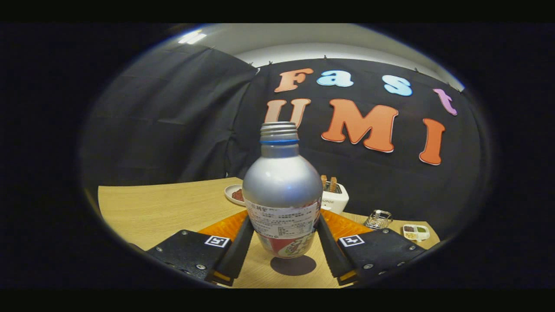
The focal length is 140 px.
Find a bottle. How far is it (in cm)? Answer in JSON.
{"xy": [282, 181], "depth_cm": 9.4}
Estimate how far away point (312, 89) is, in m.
0.737
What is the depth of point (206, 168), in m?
0.812
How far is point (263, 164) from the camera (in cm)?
10.4
